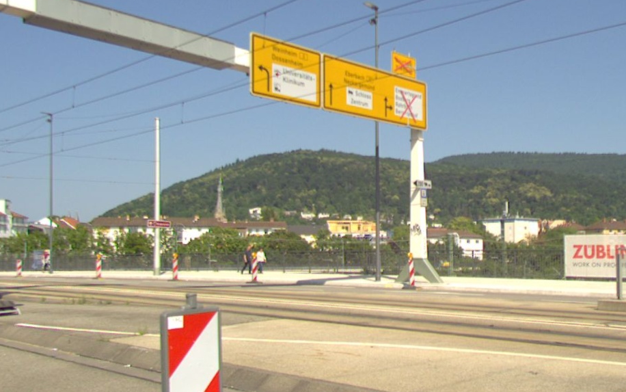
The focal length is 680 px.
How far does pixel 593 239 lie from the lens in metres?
27.2

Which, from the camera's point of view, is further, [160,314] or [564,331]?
[160,314]

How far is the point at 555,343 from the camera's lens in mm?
8429

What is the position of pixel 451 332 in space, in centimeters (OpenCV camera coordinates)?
(207, 197, 990)

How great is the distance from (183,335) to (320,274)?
2966 cm

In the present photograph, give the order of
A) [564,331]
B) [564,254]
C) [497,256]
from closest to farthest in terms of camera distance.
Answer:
[564,331] → [564,254] → [497,256]

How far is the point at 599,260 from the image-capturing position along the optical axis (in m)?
27.0

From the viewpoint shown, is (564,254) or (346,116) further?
(564,254)

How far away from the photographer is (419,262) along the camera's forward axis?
28449 mm

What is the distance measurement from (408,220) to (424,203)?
0.98 metres

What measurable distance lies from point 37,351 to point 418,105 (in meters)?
21.3

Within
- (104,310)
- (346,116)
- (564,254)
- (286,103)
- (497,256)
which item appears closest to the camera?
(104,310)

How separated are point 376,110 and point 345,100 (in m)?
1.70

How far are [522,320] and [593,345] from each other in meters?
3.00

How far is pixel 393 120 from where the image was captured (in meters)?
27.7

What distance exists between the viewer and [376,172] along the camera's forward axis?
30.8m

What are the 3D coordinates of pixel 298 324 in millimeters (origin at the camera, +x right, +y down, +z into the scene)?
(-215, 2055, 11231)

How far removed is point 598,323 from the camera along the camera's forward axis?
1047 centimetres

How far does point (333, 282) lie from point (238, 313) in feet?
67.9

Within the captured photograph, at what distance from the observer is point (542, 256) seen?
1139 inches

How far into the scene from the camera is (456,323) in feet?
35.6

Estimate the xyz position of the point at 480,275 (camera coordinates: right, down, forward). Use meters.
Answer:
(7.94, 3.63, 31.33)

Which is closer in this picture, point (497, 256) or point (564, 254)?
point (564, 254)
